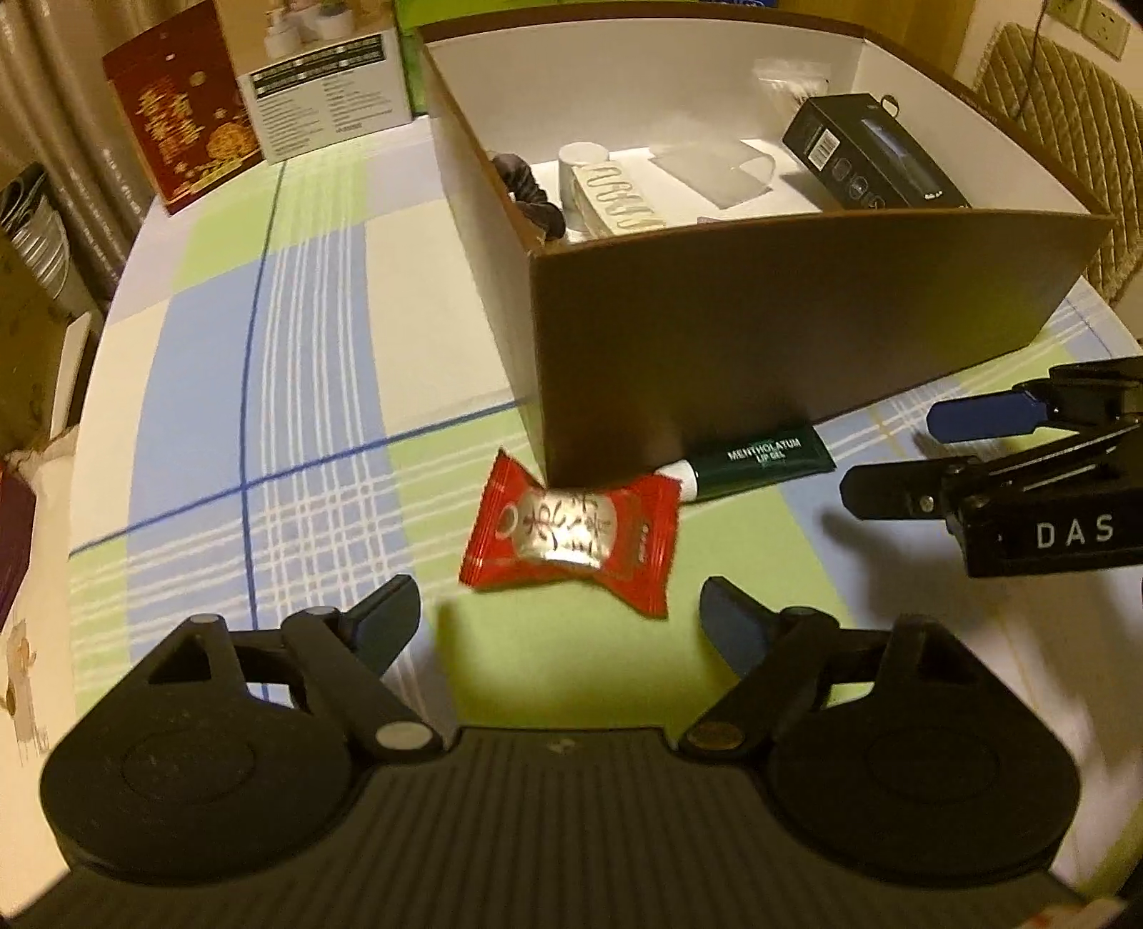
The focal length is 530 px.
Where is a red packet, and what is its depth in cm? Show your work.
Position in the image: (533, 534)
Edge pixels: (477, 517), (673, 548)
Apparent size = √((673 − 477)² + (548 − 517)²) = 198 px
Actual size ≈ 6.9 cm
Depth = focal length × actual size / apparent size = 530 × 6.9 / 198 = 18.5 cm
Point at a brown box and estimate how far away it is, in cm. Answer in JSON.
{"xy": [644, 349], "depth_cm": 13.5}
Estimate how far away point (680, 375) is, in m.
0.150
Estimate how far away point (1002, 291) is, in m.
0.168
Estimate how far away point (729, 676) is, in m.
0.167
